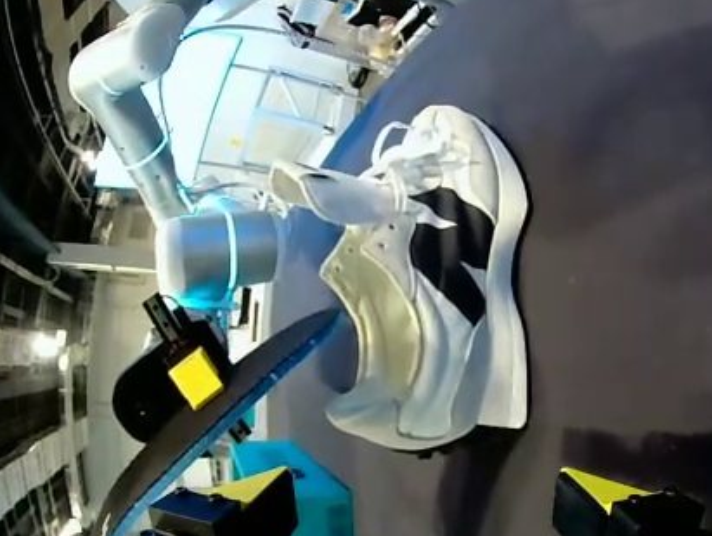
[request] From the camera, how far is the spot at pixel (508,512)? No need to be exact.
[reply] About 20 centimeters from the camera.
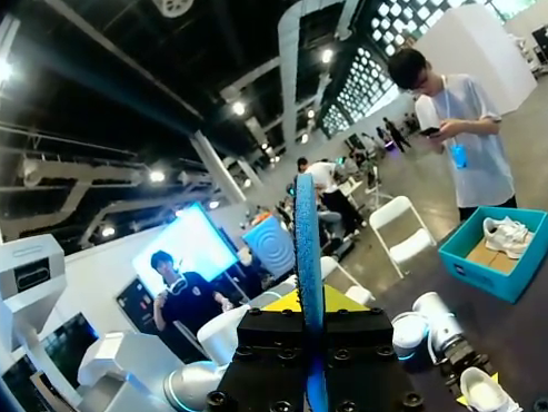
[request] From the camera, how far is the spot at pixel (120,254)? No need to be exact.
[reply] About 300 centimeters from the camera.
